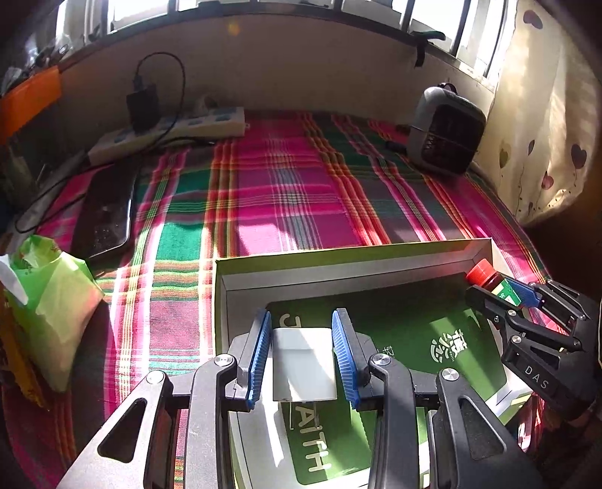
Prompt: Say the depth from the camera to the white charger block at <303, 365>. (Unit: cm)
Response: 10.6 centimetres

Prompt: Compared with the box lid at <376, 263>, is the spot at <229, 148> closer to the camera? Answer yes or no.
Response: no

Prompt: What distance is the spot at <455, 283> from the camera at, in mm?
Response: 172 millimetres

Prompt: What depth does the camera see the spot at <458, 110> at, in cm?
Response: 21.3 centimetres

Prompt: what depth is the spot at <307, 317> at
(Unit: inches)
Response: 5.6 inches

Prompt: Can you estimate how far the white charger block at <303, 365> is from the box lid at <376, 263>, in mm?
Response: 85 millimetres

